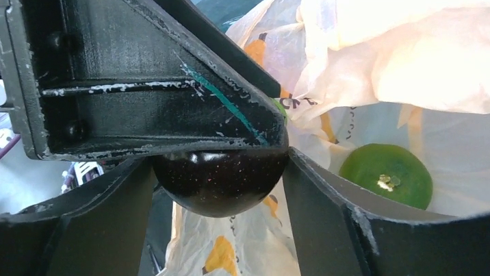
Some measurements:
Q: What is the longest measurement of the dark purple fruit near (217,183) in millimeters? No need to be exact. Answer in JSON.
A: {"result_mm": 47}
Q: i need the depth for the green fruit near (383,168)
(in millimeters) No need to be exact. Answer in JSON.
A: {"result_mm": 264}
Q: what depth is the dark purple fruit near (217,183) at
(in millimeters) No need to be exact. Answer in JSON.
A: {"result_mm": 112}
